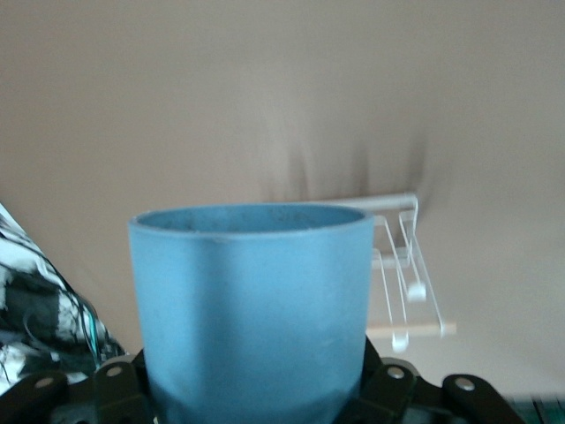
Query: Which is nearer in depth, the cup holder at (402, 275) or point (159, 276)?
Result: Point (159, 276).
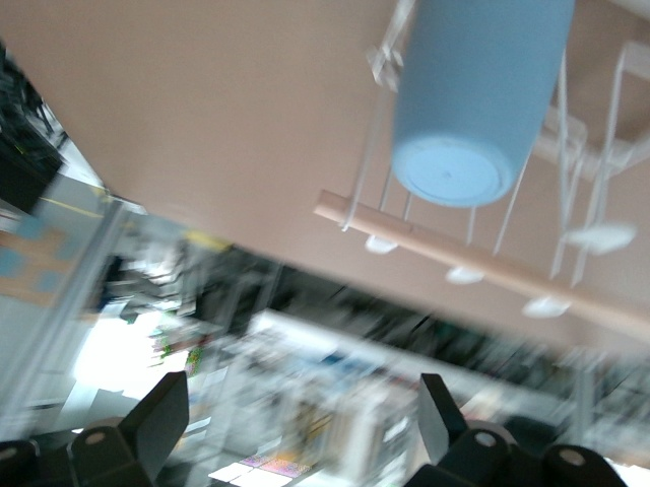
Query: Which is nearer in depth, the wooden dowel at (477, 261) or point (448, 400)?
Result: Point (448, 400).
